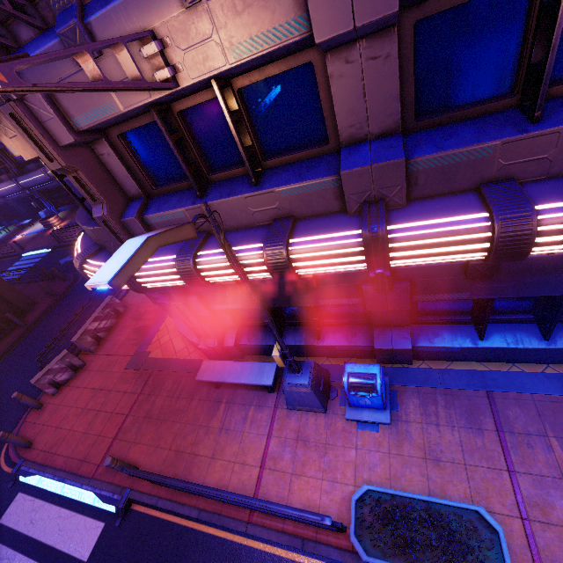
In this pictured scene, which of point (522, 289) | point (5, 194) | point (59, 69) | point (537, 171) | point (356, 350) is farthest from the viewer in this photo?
point (5, 194)

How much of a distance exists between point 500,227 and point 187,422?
8.60m

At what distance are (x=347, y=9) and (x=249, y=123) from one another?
6.92ft

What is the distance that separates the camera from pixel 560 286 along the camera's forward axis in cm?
482

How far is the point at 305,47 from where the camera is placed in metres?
3.61

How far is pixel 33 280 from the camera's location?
20.1 m

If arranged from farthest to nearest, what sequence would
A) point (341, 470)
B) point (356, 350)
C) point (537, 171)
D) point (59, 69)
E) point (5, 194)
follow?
point (5, 194) → point (356, 350) → point (341, 470) → point (59, 69) → point (537, 171)

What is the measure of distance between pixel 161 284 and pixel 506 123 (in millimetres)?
6282

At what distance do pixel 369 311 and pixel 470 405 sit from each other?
2.92 meters

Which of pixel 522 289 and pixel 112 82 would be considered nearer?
pixel 112 82

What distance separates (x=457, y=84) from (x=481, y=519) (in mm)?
6516

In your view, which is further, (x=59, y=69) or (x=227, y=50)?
(x=59, y=69)

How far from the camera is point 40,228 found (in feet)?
99.5

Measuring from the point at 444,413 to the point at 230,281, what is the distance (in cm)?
567

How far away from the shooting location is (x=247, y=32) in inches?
130

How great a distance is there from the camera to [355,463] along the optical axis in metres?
6.16

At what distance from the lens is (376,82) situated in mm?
3707

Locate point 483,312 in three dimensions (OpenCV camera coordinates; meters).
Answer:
(4.49, 0.69, 6.26)

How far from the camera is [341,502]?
5.76m

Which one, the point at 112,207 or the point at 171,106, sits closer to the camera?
the point at 171,106

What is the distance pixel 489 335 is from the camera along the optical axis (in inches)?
254

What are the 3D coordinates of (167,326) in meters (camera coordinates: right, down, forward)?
(-4.68, 1.86, 11.55)

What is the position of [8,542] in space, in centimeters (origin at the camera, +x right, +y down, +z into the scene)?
(-735, 702, 757)
